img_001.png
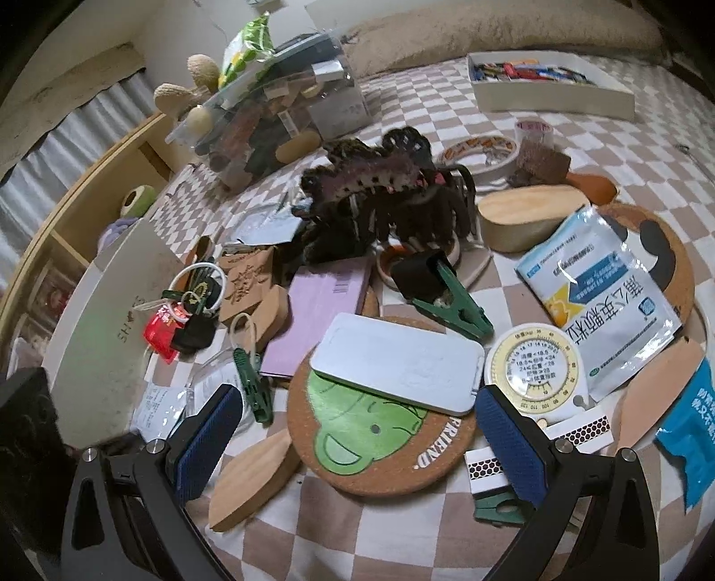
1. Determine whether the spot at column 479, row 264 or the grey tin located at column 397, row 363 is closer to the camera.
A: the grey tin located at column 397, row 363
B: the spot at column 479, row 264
A: the grey tin located at column 397, row 363
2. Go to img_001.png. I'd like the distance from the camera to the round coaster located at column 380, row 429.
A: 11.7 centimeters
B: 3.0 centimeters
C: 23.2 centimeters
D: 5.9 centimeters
A: 11.7 centimeters
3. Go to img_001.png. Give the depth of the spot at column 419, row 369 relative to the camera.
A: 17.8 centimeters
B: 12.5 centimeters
B: 12.5 centimeters
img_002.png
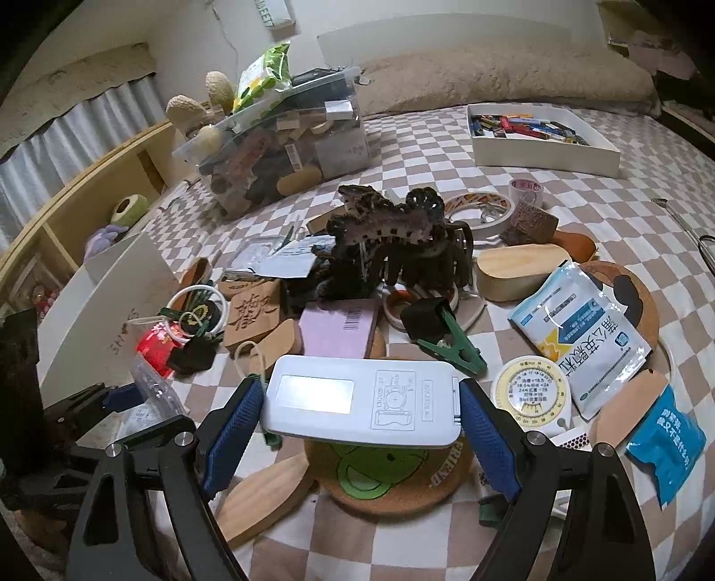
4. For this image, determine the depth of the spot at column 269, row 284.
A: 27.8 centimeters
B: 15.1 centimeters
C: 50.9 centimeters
A: 27.8 centimeters
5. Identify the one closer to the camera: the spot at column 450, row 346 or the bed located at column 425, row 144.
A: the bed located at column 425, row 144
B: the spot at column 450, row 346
B: the spot at column 450, row 346
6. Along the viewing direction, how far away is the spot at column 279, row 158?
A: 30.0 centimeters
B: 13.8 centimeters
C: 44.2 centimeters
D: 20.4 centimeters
C: 44.2 centimeters
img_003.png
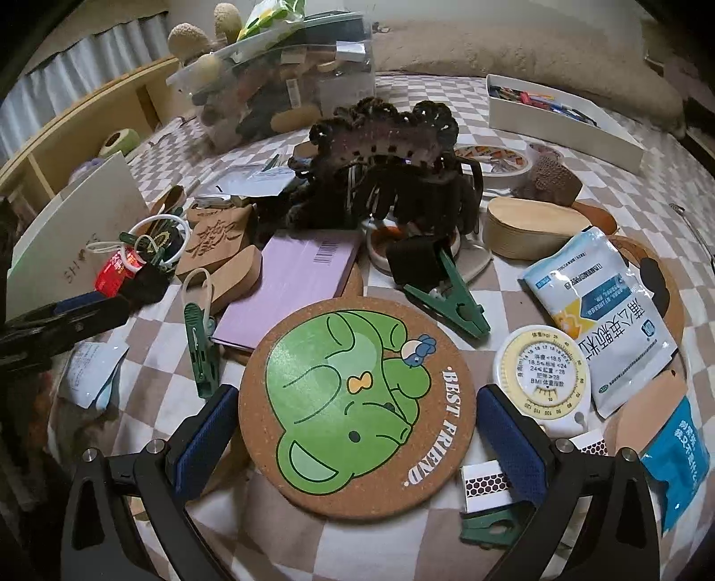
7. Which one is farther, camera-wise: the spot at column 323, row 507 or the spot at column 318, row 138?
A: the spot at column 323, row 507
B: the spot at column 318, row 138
B: the spot at column 318, row 138
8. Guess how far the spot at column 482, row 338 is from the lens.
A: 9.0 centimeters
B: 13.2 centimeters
B: 13.2 centimeters
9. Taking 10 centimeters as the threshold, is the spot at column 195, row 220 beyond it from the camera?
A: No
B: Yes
B: Yes
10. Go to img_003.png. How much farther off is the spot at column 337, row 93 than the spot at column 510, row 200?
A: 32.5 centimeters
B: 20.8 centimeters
B: 20.8 centimeters
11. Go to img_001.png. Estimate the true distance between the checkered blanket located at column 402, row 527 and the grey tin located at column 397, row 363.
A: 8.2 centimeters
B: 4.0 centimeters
A: 8.2 centimeters
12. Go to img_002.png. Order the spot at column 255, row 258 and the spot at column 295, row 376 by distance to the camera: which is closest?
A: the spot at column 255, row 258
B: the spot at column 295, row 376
B: the spot at column 295, row 376
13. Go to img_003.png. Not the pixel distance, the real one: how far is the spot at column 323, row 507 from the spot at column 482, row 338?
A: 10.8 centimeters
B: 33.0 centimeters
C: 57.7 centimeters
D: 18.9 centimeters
A: 10.8 centimeters
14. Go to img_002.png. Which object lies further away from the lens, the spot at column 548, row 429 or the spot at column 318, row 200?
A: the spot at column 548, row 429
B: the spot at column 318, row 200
B: the spot at column 318, row 200
